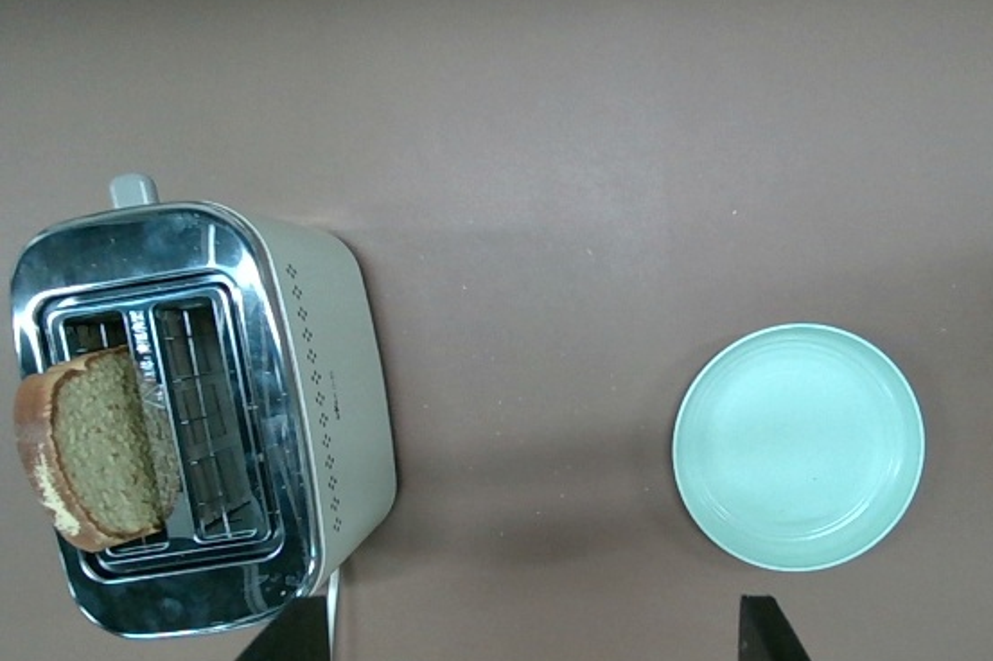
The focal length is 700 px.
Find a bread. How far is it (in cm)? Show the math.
Pixel: (81, 419)
Opposite edges: (62, 363), (118, 543)
Span in the image = sqrt((118 - 62)^2 + (543 - 363)^2) = 189 px
Physical span: about 9.9 cm
Depth = focal length * physical span / span in the image = 700 * 9.9 / 189 = 36.7 cm
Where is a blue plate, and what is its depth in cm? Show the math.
Pixel: (799, 433)
Opposite edges: (674, 447), (923, 447)
Span in the image = 923 - 674 = 249 px
Physical span: about 19.8 cm
Depth = focal length * physical span / span in the image = 700 * 19.8 / 249 = 55.7 cm
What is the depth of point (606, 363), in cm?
56.8
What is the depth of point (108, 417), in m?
0.38
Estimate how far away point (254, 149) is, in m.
0.56
